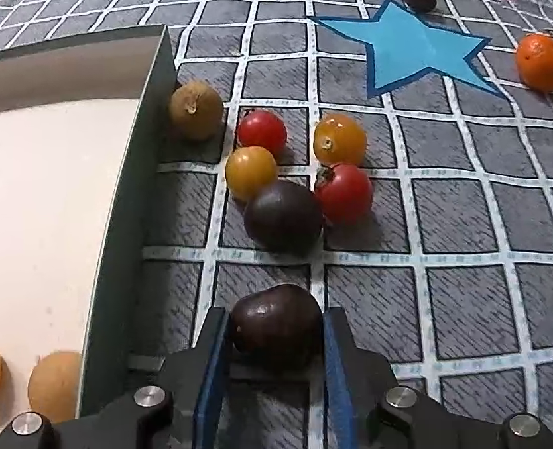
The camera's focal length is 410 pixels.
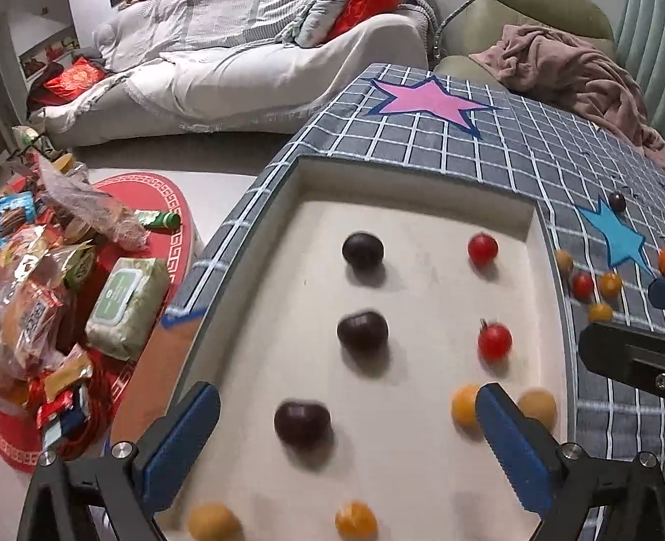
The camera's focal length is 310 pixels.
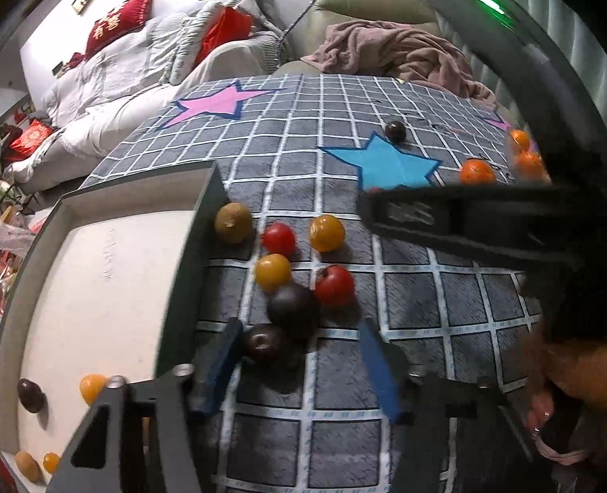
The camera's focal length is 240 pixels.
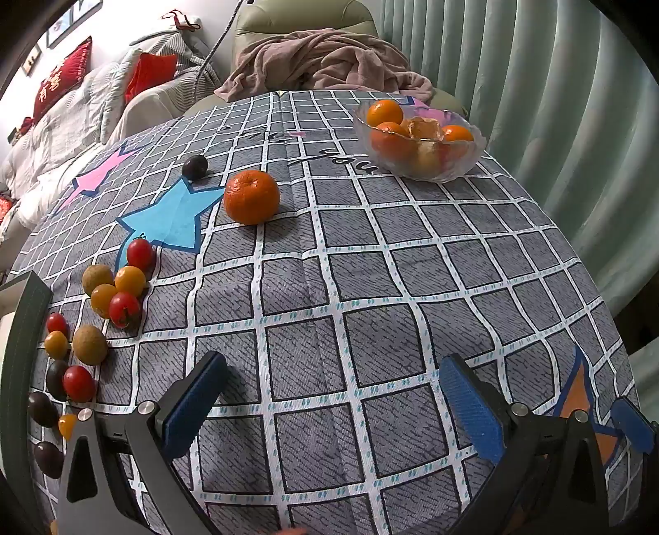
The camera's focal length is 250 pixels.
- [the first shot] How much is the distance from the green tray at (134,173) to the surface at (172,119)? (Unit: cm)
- approx. 4.0 cm
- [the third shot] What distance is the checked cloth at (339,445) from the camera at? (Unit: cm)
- approx. 8.6 cm
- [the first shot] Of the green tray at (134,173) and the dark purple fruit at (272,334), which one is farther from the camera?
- the green tray
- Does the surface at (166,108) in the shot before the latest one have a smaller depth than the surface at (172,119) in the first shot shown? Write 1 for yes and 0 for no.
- 0
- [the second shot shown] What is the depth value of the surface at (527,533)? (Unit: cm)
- approx. 10.0 cm
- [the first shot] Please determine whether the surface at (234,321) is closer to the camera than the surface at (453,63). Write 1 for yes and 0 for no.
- 1
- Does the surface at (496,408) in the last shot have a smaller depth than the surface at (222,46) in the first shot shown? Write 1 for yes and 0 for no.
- 1
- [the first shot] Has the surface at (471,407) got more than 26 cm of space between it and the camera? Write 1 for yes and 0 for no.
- 0
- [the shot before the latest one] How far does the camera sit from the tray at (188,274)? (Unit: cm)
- approx. 11.9 cm
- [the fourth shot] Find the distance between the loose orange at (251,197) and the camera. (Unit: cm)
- approx. 14.8 cm
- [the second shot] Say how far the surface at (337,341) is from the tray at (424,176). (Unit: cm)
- approx. 14.6 cm
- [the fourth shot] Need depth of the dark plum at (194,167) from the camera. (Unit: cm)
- approx. 20.0 cm
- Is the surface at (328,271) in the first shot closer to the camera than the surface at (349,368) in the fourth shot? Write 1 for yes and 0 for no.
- 0
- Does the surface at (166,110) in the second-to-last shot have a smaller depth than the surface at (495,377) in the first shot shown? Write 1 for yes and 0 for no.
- 0
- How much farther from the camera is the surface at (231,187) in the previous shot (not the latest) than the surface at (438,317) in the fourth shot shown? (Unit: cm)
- 7.2 cm
